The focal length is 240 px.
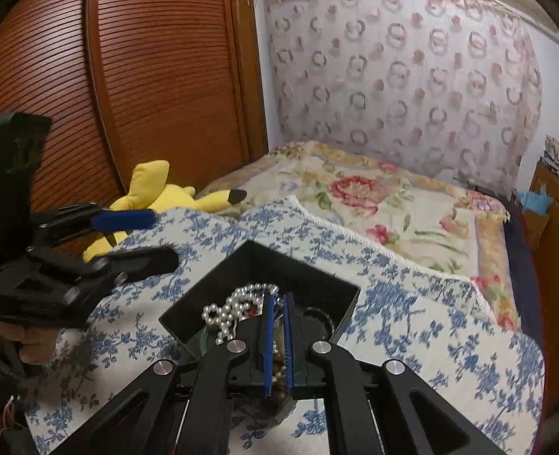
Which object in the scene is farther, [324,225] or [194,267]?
[324,225]

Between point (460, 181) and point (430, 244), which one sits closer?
point (430, 244)

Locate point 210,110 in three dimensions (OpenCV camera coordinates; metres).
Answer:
(-0.326, -0.566, 0.996)

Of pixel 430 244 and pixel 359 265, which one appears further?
pixel 430 244

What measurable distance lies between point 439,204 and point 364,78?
48.86 inches

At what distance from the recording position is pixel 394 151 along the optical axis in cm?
171.8

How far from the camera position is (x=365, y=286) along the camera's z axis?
0.256 m

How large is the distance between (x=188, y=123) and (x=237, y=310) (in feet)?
3.149

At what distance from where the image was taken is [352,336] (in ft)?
0.687

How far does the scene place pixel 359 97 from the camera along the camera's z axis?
1615mm

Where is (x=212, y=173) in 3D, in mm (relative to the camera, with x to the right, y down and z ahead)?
(-337, -273, 1140)

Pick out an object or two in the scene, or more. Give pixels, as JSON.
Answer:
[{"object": "beaded strand", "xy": [277, 360]}]

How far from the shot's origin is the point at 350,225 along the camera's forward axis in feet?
2.600

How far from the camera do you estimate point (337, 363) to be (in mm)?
67

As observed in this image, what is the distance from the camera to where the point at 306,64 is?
165.6 centimetres

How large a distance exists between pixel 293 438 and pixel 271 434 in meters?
0.019

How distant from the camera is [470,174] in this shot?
139.7 centimetres

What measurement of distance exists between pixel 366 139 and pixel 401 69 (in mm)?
696
